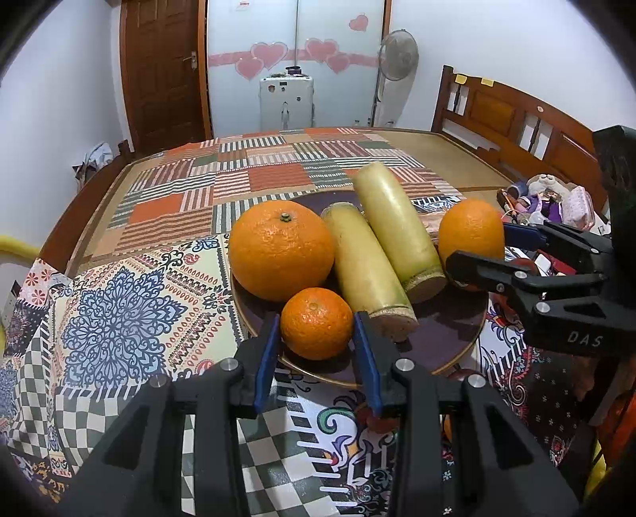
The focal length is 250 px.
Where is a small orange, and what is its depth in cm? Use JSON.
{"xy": [317, 322], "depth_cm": 11.0}
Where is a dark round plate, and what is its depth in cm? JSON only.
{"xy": [448, 338], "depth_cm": 13.2}
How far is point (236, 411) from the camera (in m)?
0.061
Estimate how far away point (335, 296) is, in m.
0.124
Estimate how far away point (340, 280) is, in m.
0.151
